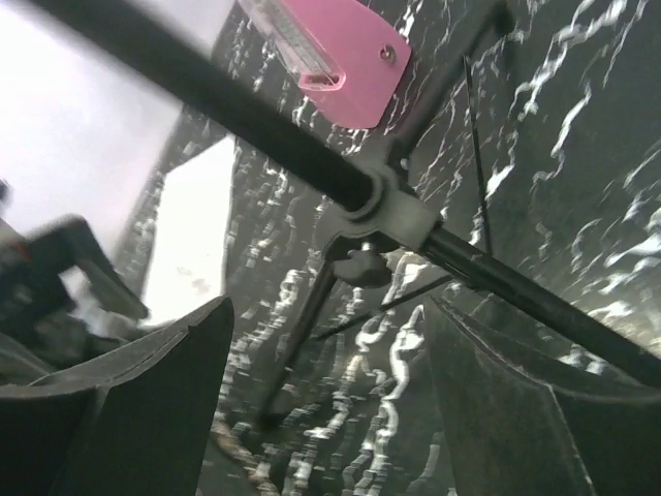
The spot at pixel [646, 84] is at a depth of 0.295m.
In terms of distance to the camera, between the spot at pixel [12, 231] and the spot at pixel [43, 220] the larger belongs to the spot at pixel [43, 220].
The spot at pixel [111, 436] appears at a camera distance of 0.068m.
The z-distance from the camera to the spot at pixel [523, 341] is 0.295m.
